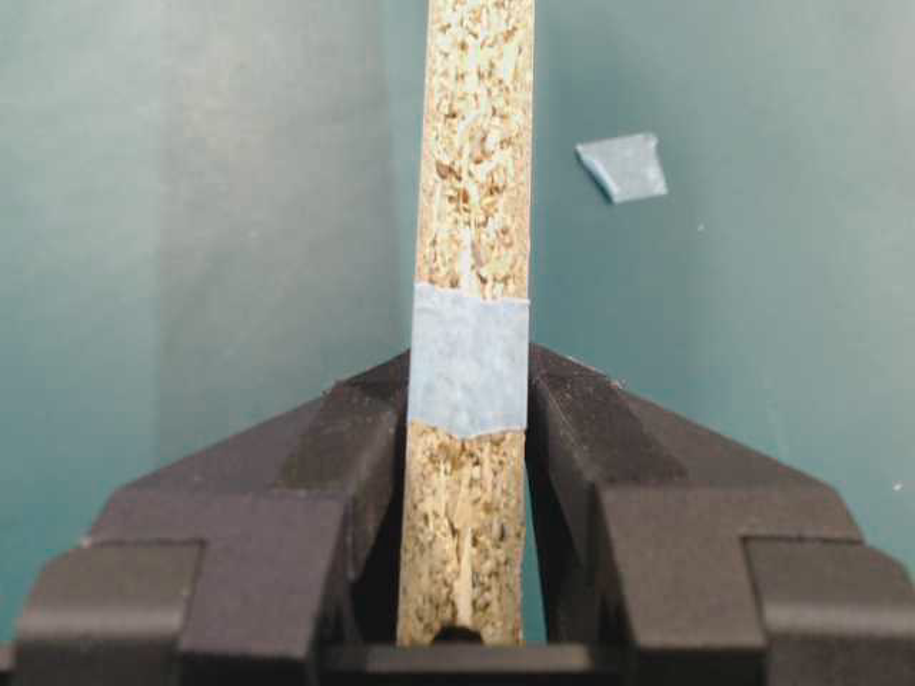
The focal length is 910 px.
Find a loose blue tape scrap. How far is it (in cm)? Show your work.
Position in the image: (625, 166)
Edge pixels: (590, 175), (659, 162)
Apparent span = sqrt((659 - 590)**2 + (175 - 162)**2) = 70 px
True span ~ 1.7 cm
Distance = focal length * true span / apparent span = 910 * 1.7 / 70 = 22.1 cm
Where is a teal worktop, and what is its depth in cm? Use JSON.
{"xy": [186, 186], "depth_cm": 21.9}
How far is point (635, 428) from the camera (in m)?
0.100
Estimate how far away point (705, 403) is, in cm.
19.3
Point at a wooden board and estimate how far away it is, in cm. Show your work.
Position in the image: (469, 286)
Edge pixels: (412, 320), (528, 324)
Apparent span = sqrt((528 - 412)**2 + (324 - 320)**2) = 116 px
True span ~ 1.5 cm
Distance = focal length * true span / apparent span = 910 * 1.5 / 116 = 11.8 cm
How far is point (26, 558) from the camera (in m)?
0.187
